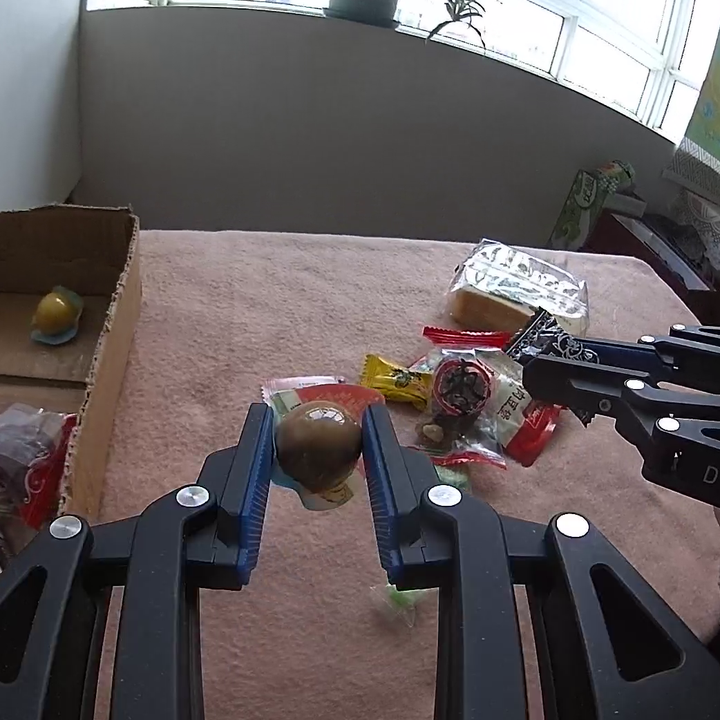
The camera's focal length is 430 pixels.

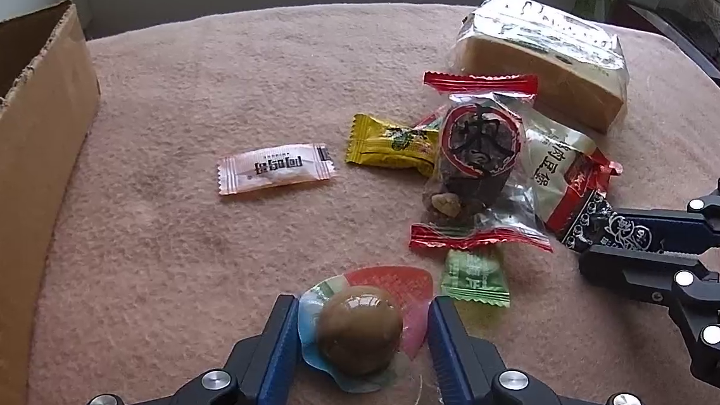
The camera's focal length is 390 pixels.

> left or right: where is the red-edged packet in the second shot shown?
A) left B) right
B
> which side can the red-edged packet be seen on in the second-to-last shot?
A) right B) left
B
